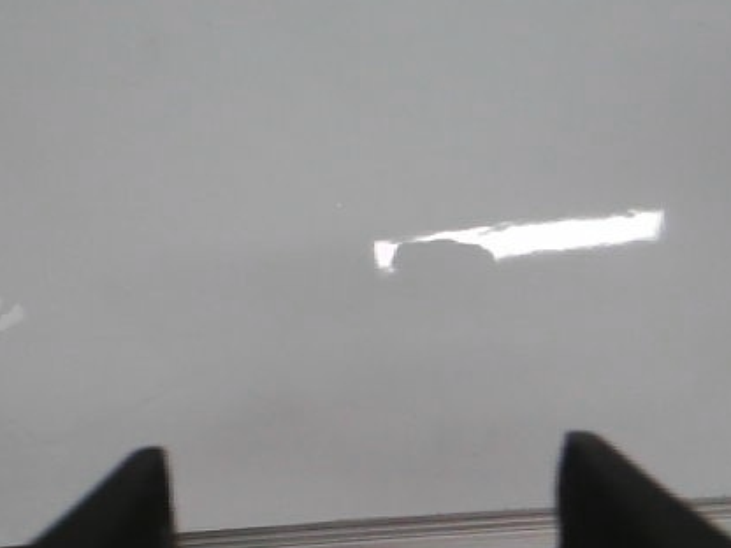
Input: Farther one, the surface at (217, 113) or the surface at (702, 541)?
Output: the surface at (217, 113)
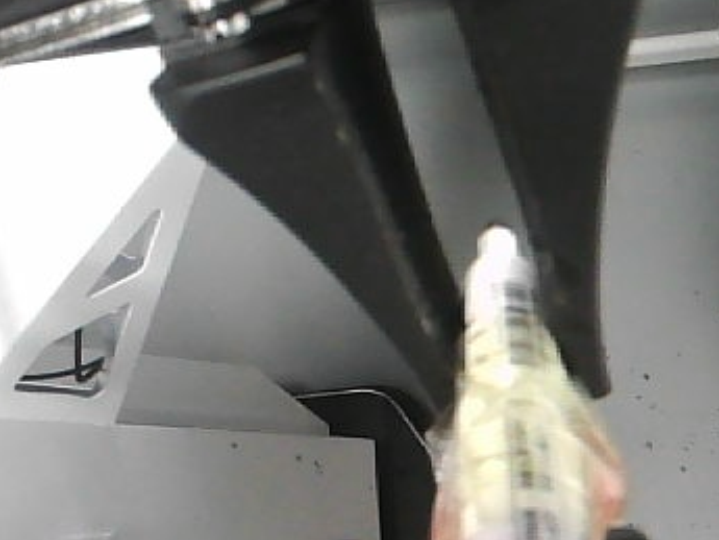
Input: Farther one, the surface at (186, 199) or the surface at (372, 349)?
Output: the surface at (372, 349)
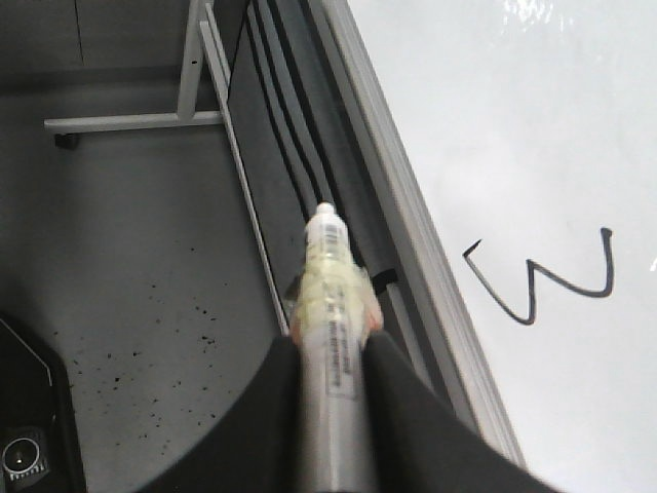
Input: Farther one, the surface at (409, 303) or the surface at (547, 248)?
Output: the surface at (409, 303)
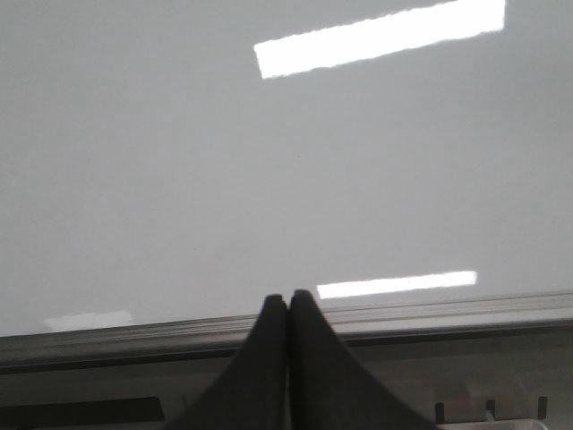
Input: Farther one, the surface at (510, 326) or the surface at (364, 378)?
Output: the surface at (510, 326)
